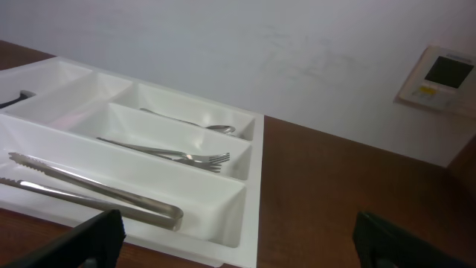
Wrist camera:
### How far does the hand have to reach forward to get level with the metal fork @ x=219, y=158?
26.8 cm

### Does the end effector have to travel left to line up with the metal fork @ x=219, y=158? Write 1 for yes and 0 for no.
1

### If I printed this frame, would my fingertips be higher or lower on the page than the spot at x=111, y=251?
higher

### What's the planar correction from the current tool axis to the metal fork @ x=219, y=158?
2.9 cm to the left / 13.0 cm down

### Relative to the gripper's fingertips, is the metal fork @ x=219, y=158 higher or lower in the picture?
higher

